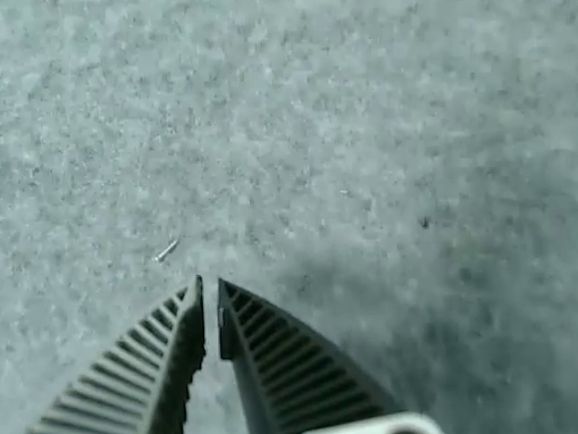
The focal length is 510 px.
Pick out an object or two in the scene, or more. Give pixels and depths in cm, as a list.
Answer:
- small pale fleck (166, 250): 17.1 cm

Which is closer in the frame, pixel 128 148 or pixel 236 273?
pixel 236 273

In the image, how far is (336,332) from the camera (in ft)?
0.51

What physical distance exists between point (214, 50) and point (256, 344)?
0.13m

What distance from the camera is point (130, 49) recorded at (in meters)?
0.20

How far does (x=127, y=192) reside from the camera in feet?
0.59

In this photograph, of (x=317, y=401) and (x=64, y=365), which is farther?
(x=64, y=365)

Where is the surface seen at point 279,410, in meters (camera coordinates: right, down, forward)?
(-0.002, 0.031, 0.083)

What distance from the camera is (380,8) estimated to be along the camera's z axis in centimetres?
19.5

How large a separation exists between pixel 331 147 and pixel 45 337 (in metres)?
0.12

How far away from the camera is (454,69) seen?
182 mm

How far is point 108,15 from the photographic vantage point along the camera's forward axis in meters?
0.21

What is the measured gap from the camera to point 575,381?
144 mm

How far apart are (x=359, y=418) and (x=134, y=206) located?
122mm

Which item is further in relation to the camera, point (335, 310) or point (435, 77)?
point (435, 77)

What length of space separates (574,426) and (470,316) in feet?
0.12

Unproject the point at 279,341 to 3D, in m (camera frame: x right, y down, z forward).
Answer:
(-0.002, 0.024, 0.101)

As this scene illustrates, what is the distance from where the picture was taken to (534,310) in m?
0.15
